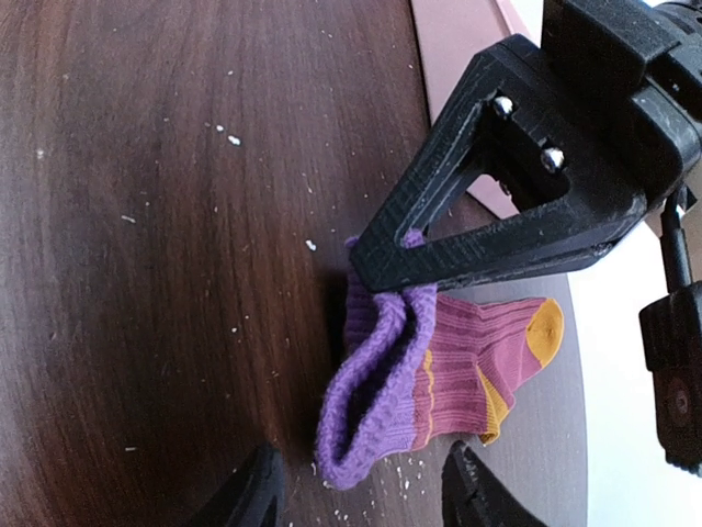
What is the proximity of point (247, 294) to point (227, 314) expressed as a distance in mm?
10

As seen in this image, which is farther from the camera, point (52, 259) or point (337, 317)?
point (337, 317)

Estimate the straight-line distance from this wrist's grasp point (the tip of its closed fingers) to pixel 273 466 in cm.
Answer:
2.4

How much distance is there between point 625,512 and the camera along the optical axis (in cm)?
46.8

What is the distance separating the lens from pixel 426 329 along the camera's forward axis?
0.102 m

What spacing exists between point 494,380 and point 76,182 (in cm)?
24.8

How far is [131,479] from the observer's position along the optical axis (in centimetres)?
7.6

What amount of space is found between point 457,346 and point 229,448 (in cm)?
14.3

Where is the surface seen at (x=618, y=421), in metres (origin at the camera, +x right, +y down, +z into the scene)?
(0.461, 0.282, 0.502)

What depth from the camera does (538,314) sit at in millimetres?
293

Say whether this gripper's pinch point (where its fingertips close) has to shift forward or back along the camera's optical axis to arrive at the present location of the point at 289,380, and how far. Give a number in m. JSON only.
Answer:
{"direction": "forward", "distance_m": 0.032}

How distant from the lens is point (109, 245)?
0.289 ft

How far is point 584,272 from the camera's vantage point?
0.550 meters

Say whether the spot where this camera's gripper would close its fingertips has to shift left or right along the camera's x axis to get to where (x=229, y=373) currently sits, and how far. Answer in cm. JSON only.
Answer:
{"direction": "left", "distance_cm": 4.1}

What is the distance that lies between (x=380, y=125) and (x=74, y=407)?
0.197 meters

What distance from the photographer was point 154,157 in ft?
0.338

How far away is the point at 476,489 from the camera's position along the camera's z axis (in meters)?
0.066

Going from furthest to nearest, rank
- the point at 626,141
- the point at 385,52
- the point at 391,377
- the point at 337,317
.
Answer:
the point at 385,52
the point at 337,317
the point at 391,377
the point at 626,141

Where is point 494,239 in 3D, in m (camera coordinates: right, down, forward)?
(0.035, -0.005, 0.091)

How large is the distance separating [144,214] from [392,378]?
0.279 ft

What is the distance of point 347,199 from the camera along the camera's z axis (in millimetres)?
169

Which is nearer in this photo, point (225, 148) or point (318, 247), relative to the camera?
point (225, 148)

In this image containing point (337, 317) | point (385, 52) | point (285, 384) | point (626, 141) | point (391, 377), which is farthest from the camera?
point (385, 52)

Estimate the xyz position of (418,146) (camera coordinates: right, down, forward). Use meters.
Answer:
(0.041, -0.075, 0.234)

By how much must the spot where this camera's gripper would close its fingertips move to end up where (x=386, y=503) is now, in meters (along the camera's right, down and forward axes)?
(0.012, 0.054, 0.051)
